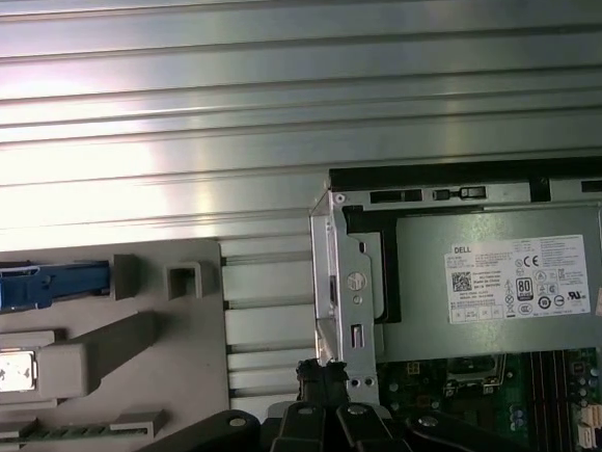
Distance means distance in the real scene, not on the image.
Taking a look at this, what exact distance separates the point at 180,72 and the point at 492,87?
293mm

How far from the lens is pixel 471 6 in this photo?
15.41 inches

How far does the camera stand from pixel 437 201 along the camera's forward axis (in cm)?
21.0

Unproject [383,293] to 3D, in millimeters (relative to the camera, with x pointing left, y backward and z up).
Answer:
(-41, -205, -34)

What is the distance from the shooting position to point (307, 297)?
1.217 feet

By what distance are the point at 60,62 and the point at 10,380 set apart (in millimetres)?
285

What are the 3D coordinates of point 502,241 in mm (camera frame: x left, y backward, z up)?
(-108, -219, -8)

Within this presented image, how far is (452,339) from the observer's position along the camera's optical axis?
216 millimetres

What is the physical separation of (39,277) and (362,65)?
314 millimetres

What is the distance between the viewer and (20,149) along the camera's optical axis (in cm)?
37.1

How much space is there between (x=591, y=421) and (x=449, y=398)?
0.12 meters

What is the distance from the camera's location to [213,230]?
0.37 metres

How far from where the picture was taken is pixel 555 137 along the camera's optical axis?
0.39 meters

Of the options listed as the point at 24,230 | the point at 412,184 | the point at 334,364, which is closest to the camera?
the point at 334,364

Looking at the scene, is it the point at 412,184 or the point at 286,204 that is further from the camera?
the point at 286,204

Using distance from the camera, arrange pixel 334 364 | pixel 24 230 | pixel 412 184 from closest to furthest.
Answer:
pixel 334 364
pixel 412 184
pixel 24 230

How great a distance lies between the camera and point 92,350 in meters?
0.23

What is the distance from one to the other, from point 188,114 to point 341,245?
0.793 feet

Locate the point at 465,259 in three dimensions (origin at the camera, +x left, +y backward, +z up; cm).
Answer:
(-8.7, -21.8, -1.8)

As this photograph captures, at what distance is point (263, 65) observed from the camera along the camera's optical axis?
0.38 meters

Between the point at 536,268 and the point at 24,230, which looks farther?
the point at 24,230

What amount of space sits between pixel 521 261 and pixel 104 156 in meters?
0.34

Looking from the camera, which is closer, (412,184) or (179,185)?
(412,184)
